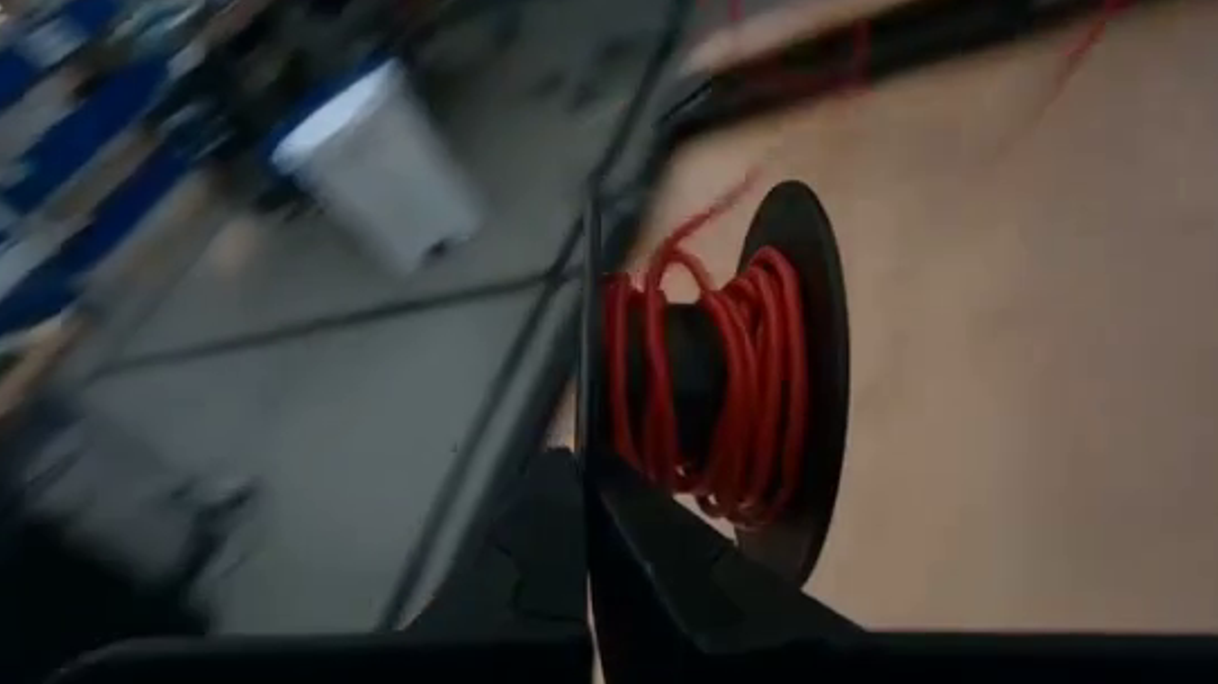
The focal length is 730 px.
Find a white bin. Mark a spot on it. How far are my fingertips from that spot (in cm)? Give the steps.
Where the fingertips would meet: pixel (601, 486), depth ≈ 11.0 cm
White bin: pixel (365, 158), depth ≈ 236.7 cm
Forward = object depth − fingertip depth = 236.7 − 11.0 = 225.7 cm
Right of the fingertips ≈ -55.6 cm
Down from the fingertips ≈ -67.3 cm
Straight-line distance = √(forward² + right² + down²) = √(225.7² + (-55.6)² + (-67.3)²) = 242.0 cm
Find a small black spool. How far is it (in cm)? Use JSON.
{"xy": [791, 228], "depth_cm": 13.2}
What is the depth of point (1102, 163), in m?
0.377
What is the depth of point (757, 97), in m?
0.589
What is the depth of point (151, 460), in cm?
247.3
